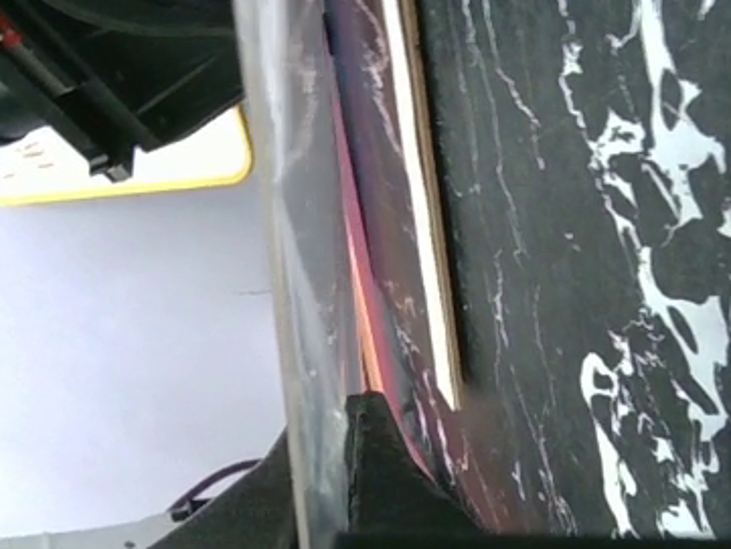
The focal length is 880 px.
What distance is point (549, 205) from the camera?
7.90 inches

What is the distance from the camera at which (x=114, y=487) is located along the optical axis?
0.874 metres

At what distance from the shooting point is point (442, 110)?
0.836 feet

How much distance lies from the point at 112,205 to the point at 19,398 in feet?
0.676

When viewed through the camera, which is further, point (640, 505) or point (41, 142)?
point (41, 142)

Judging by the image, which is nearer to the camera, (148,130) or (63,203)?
(148,130)

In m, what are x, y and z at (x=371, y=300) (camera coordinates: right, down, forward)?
(0.003, 0.013, 0.428)

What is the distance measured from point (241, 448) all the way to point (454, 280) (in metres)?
0.648

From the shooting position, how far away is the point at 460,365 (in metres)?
0.321

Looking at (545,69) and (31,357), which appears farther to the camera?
(31,357)

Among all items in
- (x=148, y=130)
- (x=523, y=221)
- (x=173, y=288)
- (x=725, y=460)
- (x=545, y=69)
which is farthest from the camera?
(x=173, y=288)

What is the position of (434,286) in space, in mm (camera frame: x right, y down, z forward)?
(24, 4, 300)

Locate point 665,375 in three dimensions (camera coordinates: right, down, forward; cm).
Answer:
(5.9, 2.0, 17.1)

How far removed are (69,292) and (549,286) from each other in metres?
0.654

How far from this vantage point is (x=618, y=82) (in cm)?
15.6

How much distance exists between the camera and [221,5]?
362 mm

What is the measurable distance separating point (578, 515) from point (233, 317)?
2.047 feet

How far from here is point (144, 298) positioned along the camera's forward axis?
31.92 inches

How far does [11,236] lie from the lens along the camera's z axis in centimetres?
76.0

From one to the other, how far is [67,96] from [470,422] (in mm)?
203

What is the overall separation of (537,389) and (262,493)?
16.3 cm

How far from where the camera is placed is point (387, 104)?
294 millimetres

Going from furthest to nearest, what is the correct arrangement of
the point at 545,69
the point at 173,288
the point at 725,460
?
the point at 173,288, the point at 545,69, the point at 725,460
